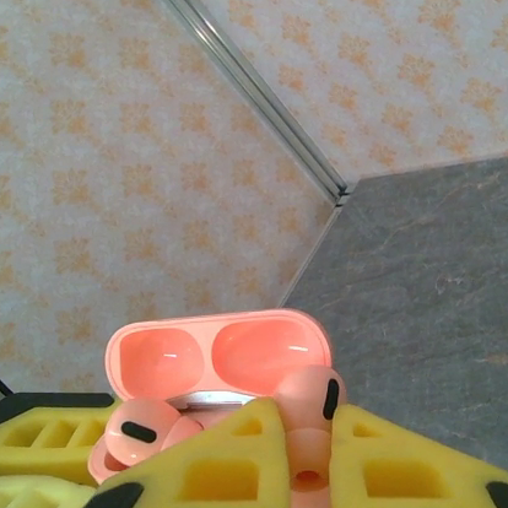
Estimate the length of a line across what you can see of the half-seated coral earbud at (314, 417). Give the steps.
Actual span ≈ 2.1 cm
Endpoints: (304, 368), (327, 480)
Span in pixels = √((327 − 304)² + (480 − 368)²) = 114 px
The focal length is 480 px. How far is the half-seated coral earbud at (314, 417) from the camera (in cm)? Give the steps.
Depth = focal length × actual span ÷ span in pixels = 480 × 2.1 ÷ 114 = 8.8 cm
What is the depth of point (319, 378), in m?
0.094
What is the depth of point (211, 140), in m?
0.796
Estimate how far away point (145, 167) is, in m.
0.724
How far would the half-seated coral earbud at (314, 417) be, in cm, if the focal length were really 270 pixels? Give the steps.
Depth = focal length × actual span ÷ span in pixels = 270 × 2.1 ÷ 114 = 5.0 cm
